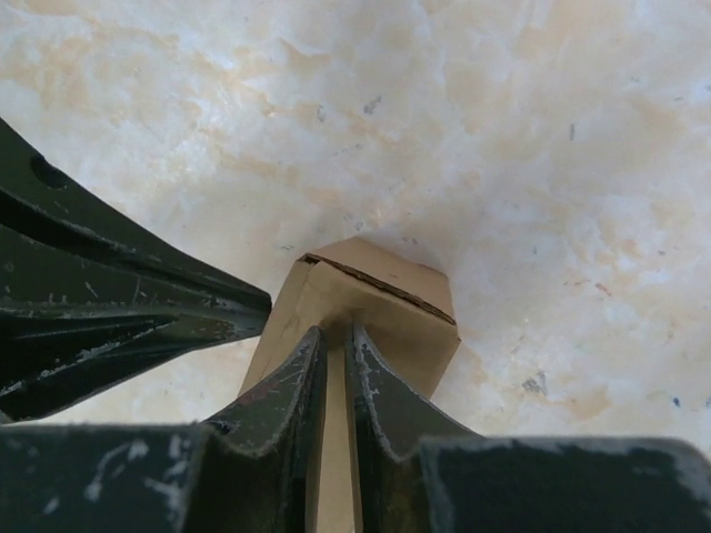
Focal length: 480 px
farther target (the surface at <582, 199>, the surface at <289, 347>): The surface at <582, 199>
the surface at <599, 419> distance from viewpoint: 22.8 centimeters
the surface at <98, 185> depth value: 26.2 centimeters
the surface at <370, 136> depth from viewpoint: 23.2 centimeters
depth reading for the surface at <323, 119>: 23.5 centimeters
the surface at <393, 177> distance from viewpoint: 23.2 centimeters
